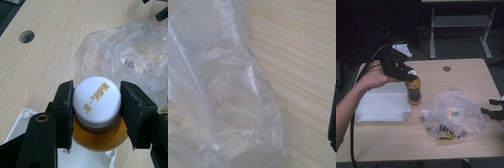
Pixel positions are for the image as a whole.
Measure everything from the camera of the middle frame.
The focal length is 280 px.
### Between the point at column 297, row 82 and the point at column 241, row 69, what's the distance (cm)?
5.8

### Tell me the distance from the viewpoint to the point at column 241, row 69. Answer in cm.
17.1

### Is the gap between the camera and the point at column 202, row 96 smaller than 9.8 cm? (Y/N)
N

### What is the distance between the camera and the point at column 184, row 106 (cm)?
15.6

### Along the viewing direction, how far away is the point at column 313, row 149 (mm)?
180

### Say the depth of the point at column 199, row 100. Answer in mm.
153

